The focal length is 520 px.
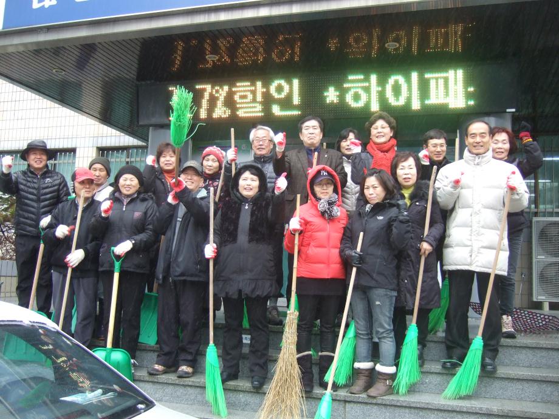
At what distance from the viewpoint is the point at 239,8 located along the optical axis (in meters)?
4.99

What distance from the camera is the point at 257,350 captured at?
4.46 metres

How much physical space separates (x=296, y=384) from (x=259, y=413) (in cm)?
41

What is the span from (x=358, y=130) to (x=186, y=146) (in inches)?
98.0

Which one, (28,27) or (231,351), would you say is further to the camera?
(28,27)

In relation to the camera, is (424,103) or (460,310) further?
(424,103)

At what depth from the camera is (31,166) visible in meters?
5.78

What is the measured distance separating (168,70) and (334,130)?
2.44m

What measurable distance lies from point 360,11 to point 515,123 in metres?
4.67

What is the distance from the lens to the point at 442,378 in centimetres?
426

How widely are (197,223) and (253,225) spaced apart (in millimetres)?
629

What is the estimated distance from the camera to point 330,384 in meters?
3.90

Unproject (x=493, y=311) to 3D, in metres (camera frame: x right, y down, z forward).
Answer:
(1.70, 0.81, 4.16)

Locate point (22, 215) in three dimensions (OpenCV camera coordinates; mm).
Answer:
(-2797, 69, 5691)

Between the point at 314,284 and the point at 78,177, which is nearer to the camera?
the point at 314,284

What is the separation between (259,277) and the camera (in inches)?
174

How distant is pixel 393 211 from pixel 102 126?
8.66 m

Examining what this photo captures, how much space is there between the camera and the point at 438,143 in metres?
4.98

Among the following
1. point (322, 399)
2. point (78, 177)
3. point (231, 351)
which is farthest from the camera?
point (78, 177)

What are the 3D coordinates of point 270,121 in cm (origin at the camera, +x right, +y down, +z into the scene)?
(-12, -110, 653)

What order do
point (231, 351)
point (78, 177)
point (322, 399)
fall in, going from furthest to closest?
1. point (78, 177)
2. point (231, 351)
3. point (322, 399)

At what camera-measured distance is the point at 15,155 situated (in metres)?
12.5

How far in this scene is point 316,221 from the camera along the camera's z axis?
175 inches
